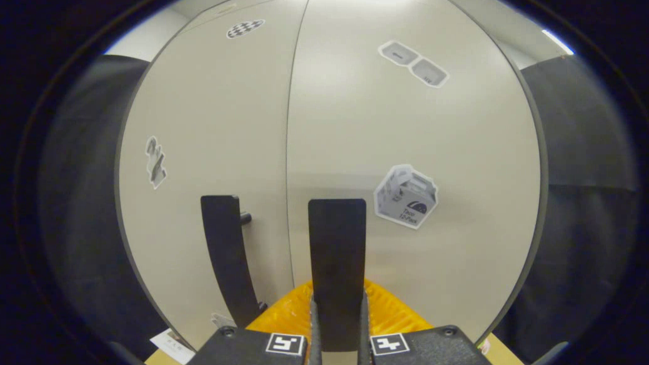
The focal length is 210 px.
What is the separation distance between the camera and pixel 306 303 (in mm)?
98

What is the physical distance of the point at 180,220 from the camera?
0.16m

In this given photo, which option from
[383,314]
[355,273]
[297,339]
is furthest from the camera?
[355,273]

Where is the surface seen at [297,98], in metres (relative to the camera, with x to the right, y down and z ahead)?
(-0.023, -0.078, 0.150)

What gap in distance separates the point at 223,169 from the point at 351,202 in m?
0.12

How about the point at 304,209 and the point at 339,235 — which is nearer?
the point at 339,235

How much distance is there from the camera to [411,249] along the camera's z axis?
0.472 ft

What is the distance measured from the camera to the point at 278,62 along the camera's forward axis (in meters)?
0.15

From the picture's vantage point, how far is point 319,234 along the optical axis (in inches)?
4.09

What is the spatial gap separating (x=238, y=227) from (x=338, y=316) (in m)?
0.09

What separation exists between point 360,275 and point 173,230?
0.627ft

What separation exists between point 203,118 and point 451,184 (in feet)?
0.76

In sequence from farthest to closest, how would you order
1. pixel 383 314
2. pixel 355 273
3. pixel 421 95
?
1. pixel 421 95
2. pixel 355 273
3. pixel 383 314

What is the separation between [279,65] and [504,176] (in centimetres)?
24.4

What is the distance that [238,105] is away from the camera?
156mm

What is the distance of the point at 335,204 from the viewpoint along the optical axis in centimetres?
10.4

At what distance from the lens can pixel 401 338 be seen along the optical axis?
51mm

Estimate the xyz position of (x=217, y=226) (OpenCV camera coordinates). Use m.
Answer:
(-0.073, 0.032, 0.120)

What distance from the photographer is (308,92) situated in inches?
5.87

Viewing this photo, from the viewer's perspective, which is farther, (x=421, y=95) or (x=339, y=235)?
(x=421, y=95)

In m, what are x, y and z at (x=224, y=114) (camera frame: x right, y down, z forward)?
(-0.090, -0.072, 0.156)

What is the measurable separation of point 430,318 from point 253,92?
309 millimetres

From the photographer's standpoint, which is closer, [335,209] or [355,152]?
[335,209]
